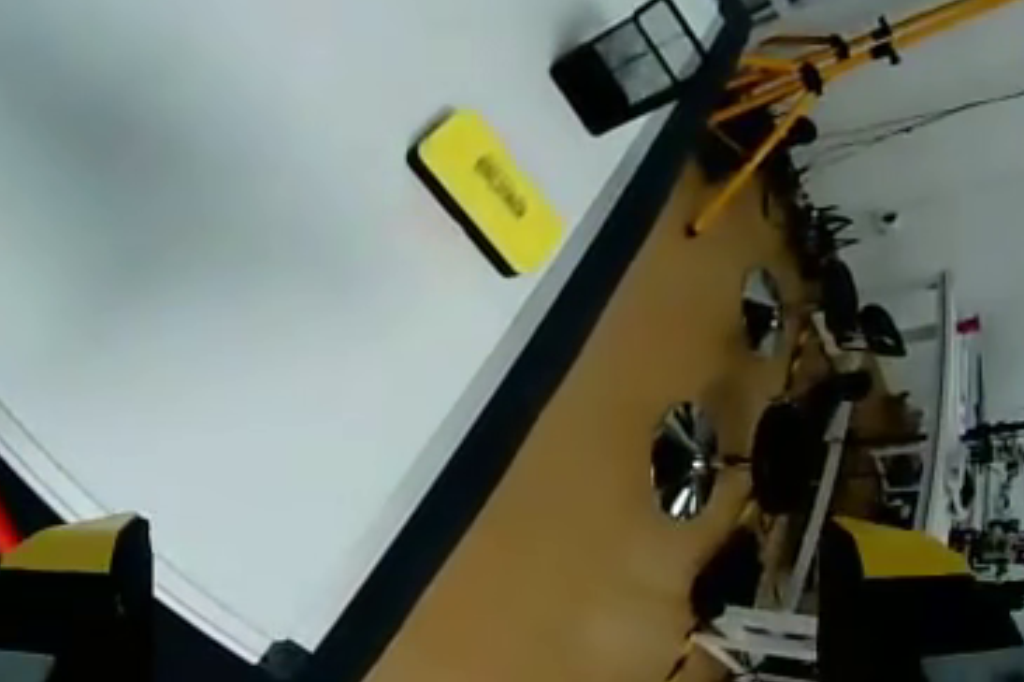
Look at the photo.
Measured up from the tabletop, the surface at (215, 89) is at 0 mm.
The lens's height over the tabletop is 300 mm.
